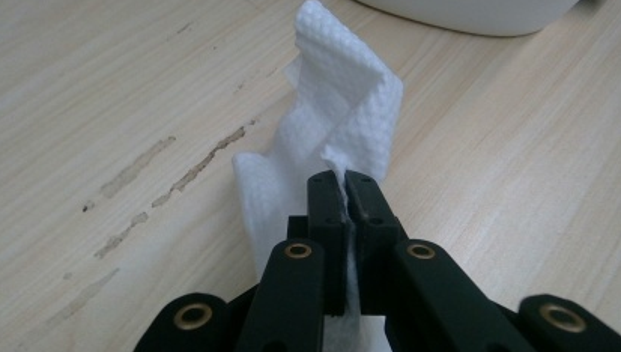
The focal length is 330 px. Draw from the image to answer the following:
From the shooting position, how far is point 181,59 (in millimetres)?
196

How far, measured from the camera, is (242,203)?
15.2 centimetres

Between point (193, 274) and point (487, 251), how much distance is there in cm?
14.2

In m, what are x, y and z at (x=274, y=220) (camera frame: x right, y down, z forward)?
(-0.016, 0.020, 0.145)

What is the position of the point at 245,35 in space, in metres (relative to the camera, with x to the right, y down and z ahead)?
(-0.041, -0.088, 0.204)

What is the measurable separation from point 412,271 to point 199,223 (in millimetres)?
119

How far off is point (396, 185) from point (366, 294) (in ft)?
0.32

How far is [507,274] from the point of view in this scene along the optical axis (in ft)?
0.51

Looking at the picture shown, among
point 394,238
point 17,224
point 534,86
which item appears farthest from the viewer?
point 534,86

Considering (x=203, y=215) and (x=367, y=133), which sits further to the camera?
(x=203, y=215)

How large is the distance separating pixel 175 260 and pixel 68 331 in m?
0.05

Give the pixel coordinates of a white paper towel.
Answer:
(340,122)

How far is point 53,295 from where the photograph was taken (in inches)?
5.70

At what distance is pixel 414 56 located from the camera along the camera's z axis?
20.2cm

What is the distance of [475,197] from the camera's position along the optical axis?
0.17 metres

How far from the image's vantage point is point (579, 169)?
0.584 ft

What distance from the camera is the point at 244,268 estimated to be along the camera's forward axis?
0.495 feet

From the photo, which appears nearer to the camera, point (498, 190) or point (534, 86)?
point (498, 190)
